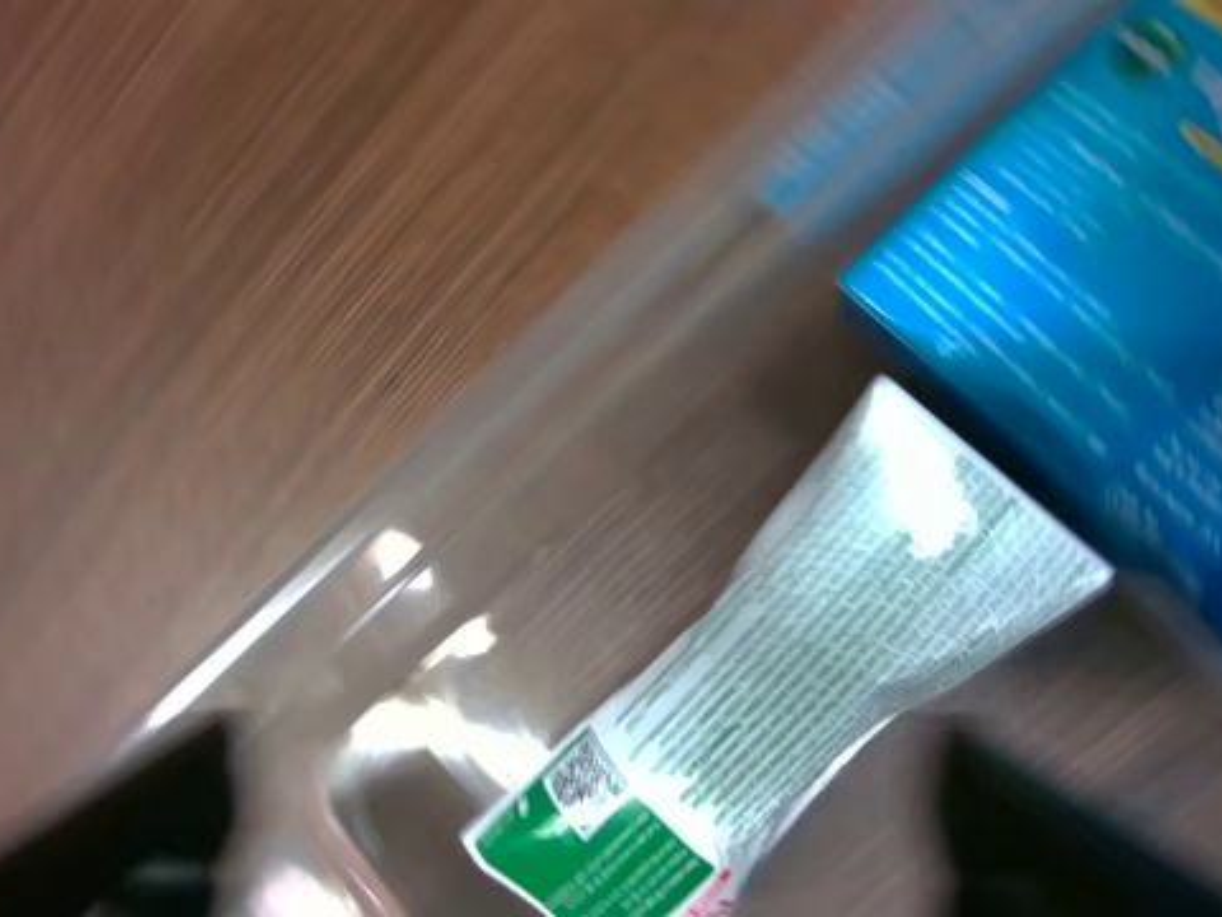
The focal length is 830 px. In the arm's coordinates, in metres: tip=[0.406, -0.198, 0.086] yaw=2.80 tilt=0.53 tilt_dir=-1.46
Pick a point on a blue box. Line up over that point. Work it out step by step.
Blue box: pixel (1134, 281)
Going straight down, the gripper lands at: (671, 638)
Offset right in the image: about 0.077 m
Offset up in the image: about 0.064 m
Image right, in the arm's axes = (cos(yaw), sin(yaw)) = (cos(2.80), sin(2.80)) = (-0.942, 0.335)
Image up, in the arm's axes = (-sin(yaw), cos(yaw)) = (-0.335, -0.942)
Move = offset right * image right + offset up * image up = 0.077 * (-0.942, 0.335) + 0.064 * (-0.335, -0.942) = (-0.094, -0.034) m
New position = tip + move = (0.406, -0.198) + (-0.094, -0.034) = (0.312, -0.232) m
Distance to move = sqrt((-0.094)^2 + (-0.034)^2) = 0.100 m
Already lined up (within 0.02 m)? 0.100 >= 0.02, so no
